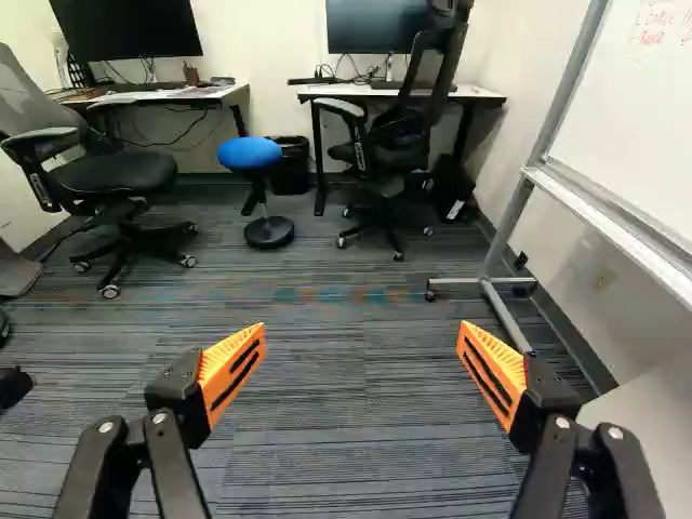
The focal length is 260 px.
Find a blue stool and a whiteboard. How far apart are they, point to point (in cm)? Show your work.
Blue stool: at (249, 156), depth ≈ 123.6 cm
Whiteboard: at (623, 135), depth ≈ 60.1 cm
Difference in the image plane ≈ 118.6 cm
Depth difference = 123.6 − 60.1 = 63.5 cm
Distance = √(difference in the image plane² + depth difference²) = √(118.6² + 63.5²) = 134.5 cm
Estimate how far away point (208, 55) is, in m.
1.731
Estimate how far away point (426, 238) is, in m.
1.737
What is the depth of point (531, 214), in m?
1.341
